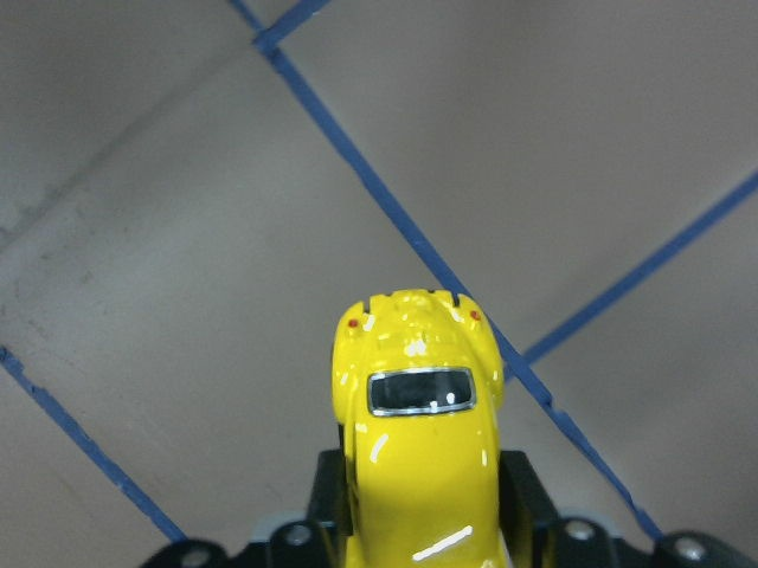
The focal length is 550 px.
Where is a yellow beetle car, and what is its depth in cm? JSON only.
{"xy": [417, 363], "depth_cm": 14.3}
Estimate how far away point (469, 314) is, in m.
0.160
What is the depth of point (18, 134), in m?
0.311
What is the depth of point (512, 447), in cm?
34.7
